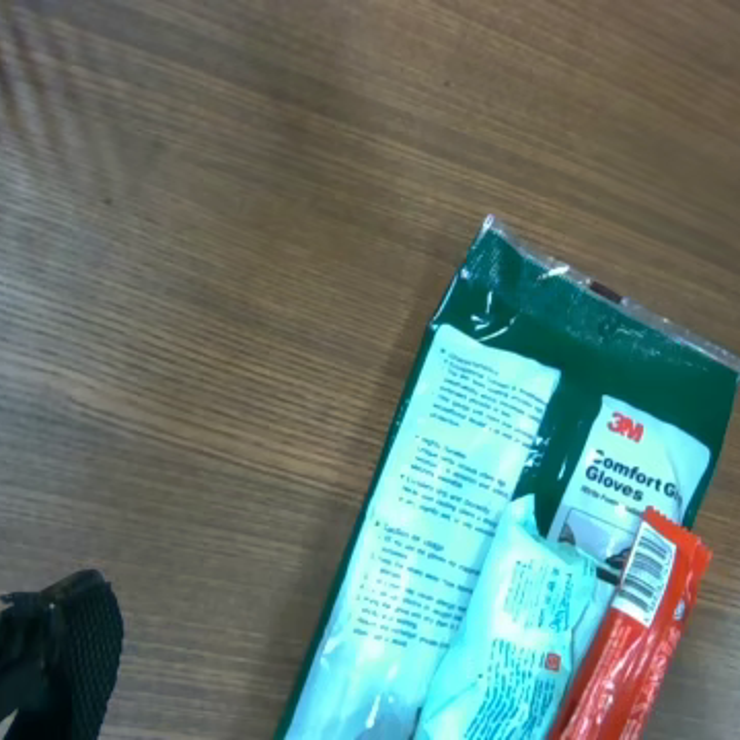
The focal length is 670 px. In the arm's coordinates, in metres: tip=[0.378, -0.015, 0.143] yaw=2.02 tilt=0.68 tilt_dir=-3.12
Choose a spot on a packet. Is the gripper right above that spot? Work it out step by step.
Packet: pixel (619, 679)
Going straight down, the gripper lands at: (327, 528)
Error right in the picture ~ 0.091 m
Error up in the picture ~ -0.047 m
Picture right, in the arm's axes = (cos(yaw), sin(yaw)) = (cos(2.02), sin(2.02)) = (-0.434, 0.901)
Picture up, in the arm's axes = (-sin(yaw), cos(yaw)) = (-0.901, -0.434)
Move = error right * picture right + error up * picture up = 0.091 * (-0.434, 0.901) + (-0.047) * (-0.901, -0.434) = (0.003, 0.102) m
New position = tip + move = (0.378, -0.015) + (0.003, 0.102) = (0.381, 0.087) m
Distance to move = sqrt(0.003**2 + 0.102**2) = 0.102 m
Lined up (within 0.02 m)? 0.102 >= 0.02, so no
